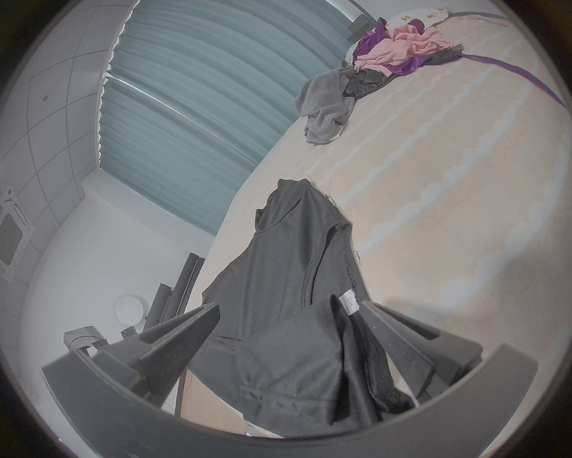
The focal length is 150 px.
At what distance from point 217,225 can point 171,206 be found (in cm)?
82.6

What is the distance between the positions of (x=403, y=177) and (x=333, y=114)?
0.821ft

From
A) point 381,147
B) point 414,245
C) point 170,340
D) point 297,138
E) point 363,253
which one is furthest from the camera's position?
point 297,138

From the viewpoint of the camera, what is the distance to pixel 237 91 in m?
1.098

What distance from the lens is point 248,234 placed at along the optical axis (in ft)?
1.490

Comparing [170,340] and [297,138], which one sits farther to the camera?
[297,138]

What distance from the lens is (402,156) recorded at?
14.4 cm

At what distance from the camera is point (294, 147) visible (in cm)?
56.0

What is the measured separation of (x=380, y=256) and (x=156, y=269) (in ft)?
8.994

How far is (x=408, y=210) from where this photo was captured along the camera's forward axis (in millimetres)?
117

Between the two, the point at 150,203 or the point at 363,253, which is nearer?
the point at 363,253

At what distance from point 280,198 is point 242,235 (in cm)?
20.4

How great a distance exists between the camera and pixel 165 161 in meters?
1.558

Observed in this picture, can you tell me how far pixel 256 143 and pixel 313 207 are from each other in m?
1.530

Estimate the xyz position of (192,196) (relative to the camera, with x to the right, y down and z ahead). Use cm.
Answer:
(-133.0, -47.0, 196.8)

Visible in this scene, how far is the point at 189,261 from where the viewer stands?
2.180 metres

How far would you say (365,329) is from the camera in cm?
9.8

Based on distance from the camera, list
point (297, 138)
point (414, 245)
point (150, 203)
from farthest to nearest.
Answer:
point (150, 203), point (297, 138), point (414, 245)

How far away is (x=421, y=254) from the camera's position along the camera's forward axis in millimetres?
93

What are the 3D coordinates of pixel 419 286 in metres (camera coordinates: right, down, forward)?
(0.096, 0.041, 0.085)

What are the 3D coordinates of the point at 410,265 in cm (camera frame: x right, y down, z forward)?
(9.6, 2.8, 9.7)

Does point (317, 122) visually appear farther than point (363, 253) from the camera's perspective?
Yes

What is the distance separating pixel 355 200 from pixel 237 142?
1.659 meters
